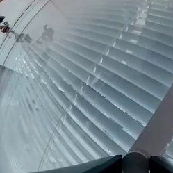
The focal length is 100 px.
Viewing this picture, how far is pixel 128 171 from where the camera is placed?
0.08 metres

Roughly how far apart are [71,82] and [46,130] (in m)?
0.14

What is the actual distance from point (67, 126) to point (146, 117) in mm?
164

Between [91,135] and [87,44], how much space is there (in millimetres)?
217

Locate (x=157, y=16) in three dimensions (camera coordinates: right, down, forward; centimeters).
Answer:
(13.8, -17.1, 18.8)

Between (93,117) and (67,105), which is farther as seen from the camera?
(67,105)

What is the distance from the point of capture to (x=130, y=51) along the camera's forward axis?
19.1cm

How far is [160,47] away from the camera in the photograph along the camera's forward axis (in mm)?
154

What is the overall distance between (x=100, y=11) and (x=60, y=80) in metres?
0.24

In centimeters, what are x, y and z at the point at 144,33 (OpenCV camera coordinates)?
(10.6, -11.7, 19.0)

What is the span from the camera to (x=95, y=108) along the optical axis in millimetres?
193

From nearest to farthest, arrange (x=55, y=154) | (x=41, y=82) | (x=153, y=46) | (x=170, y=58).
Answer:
(x=170, y=58), (x=153, y=46), (x=55, y=154), (x=41, y=82)

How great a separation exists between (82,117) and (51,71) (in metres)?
0.19

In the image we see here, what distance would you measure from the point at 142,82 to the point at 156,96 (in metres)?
0.03

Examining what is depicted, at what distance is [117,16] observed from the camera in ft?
0.87

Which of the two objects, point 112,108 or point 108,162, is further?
point 112,108

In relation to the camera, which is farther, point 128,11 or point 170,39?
point 128,11

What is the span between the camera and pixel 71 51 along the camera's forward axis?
12.26 inches

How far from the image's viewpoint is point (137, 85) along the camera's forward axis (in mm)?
156

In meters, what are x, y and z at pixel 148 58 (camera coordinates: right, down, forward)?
(0.102, -0.053, 0.161)

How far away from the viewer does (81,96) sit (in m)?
0.23

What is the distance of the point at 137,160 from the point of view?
3.08 inches

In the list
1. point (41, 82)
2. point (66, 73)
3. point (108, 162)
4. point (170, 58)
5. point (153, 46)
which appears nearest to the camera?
point (108, 162)
